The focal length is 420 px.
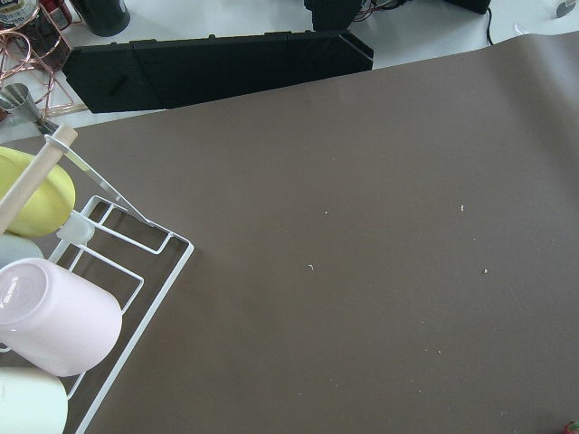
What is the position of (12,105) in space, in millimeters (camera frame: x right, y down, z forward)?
(-355, -146, 535)

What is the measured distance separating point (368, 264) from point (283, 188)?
0.13 metres

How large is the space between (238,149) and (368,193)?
0.16 m

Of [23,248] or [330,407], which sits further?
[330,407]

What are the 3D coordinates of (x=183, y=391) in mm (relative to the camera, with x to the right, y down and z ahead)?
(-102, 165, 403)

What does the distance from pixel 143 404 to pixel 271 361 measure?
0.421 ft

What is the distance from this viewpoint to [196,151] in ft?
1.64

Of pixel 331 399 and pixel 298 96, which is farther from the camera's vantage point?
pixel 298 96

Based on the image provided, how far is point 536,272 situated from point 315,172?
0.25 metres

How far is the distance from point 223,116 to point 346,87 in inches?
6.12

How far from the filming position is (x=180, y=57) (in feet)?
1.69

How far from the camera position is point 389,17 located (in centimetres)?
69.6

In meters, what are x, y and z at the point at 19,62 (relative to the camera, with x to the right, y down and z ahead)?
(-0.414, -0.240, 0.641)

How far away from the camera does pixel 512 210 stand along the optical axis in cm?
45.3

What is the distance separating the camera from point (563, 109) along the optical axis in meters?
0.49

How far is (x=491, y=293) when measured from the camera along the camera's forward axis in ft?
1.38

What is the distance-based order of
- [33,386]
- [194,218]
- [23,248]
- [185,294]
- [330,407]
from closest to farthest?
[33,386], [23,248], [330,407], [185,294], [194,218]

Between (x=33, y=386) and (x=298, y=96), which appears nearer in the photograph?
(x=33, y=386)

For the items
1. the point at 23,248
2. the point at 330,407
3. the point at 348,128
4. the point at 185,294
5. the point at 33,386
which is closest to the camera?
the point at 33,386

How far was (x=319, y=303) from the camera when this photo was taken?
1.401 feet

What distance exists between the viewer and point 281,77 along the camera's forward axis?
55.0cm

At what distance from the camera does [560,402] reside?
1.255 feet

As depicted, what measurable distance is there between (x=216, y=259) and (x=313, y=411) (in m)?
0.18
